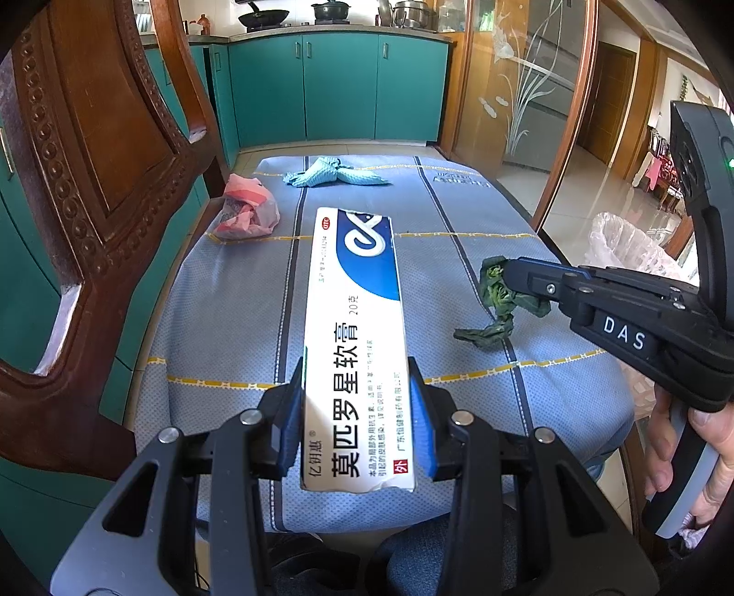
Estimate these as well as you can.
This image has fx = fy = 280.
Query: Locate the bunched teal rag with one point.
Result: (333,173)
Query: So how far away from us is the wilted green leaf scrap in this picture?
Result: 16.5 cm
Query: Please tell me the depth of the spot at pixel (454,471) as seen from the camera.
Result: 6.4 cm
Query: At which pixel can you see the crumpled pink plastic bag, and how far away, in centimetres?
Result: (248,211), 24.6 cm
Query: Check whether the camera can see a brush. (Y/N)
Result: N
